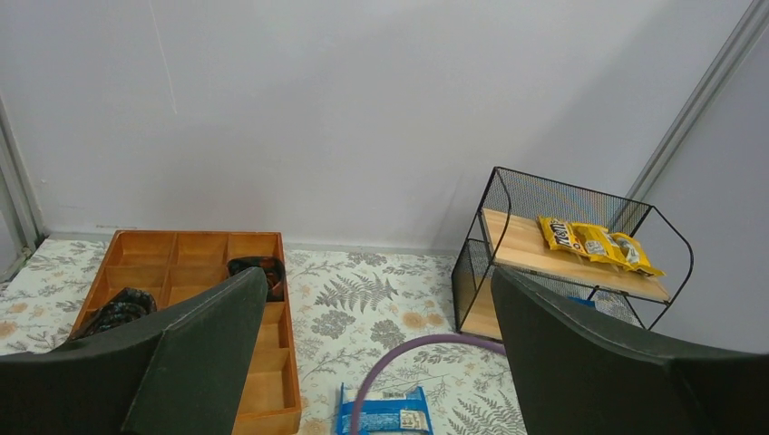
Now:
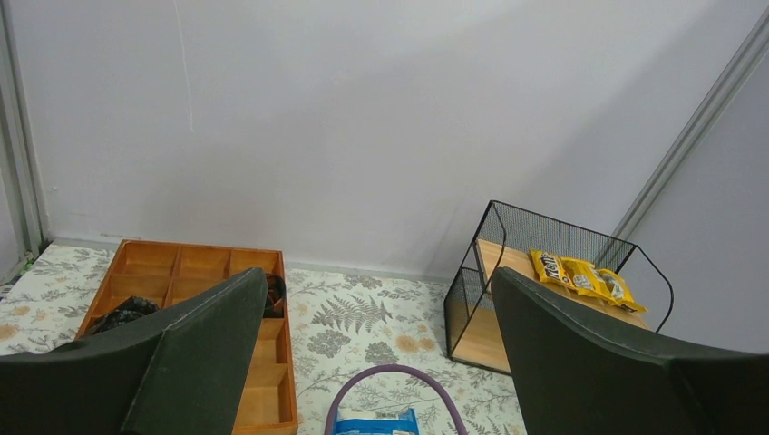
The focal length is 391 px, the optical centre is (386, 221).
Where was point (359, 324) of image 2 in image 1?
[364, 303]
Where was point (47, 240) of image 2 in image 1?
[43, 235]
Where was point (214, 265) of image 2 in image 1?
[212, 250]
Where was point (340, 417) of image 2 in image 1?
[346, 399]
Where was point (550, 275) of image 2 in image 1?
[561, 243]
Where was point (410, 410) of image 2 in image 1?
[418, 388]
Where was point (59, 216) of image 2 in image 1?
[51, 210]
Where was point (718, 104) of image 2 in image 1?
[743, 46]
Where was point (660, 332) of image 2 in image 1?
[677, 299]
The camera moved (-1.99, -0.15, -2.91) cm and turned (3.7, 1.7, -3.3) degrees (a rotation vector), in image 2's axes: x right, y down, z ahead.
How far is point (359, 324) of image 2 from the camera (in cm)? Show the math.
Match in image 1: (364, 303)
Lens distortion: small
Corrected for the turn = (364, 303) rotated by (-3.7, -1.7, 3.3) degrees = (346, 328)
Disparity in x = 346 − 359 = -13 px
Pixels from centre = 346 − 386 = -40 px
Depth = (focal length × move right − pixels from centre × move ahead) ÷ disparity = (391 × (-1.99) − (-40) × (-2.91)) ÷ (-13) = (-778.09 − 116.4) ÷ (-13) = -894.49 ÷ (-13) = 68.8 cm
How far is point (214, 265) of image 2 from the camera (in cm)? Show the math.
Match in image 1: (212, 250)
Lens distortion: small
Corrected for the turn = (212, 250) rotated by (-3.7, -1.7, 3.3) degrees = (195, 265)
Disparity in x = 195 − 214 = -19 px
Pixels from centre = 195 − 386 = -191 px
Depth = (focal length × move right − pixels from centre × move ahead) ÷ disparity = (391 × (-1.99) − (-191) × (-2.91)) ÷ (-19) = (-778.09 − 555.81) ÷ (-19) = -1333.9 ÷ (-19) = 70.2 cm
